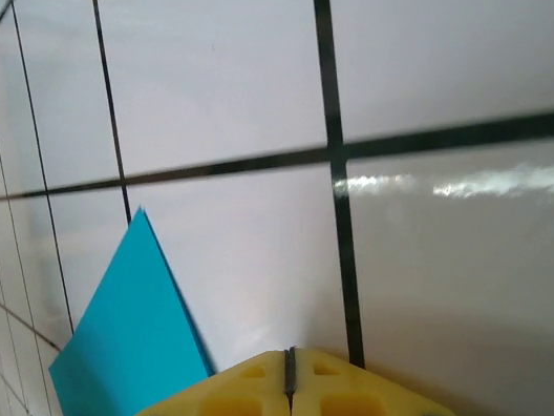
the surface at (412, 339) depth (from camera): 2.9 inches.
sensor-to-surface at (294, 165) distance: 3.5 inches.
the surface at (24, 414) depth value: 15.9 inches.
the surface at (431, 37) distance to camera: 2.5 inches.
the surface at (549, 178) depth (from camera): 2.2 inches.
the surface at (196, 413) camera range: 2.6 inches.
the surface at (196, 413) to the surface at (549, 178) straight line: 2.5 inches.
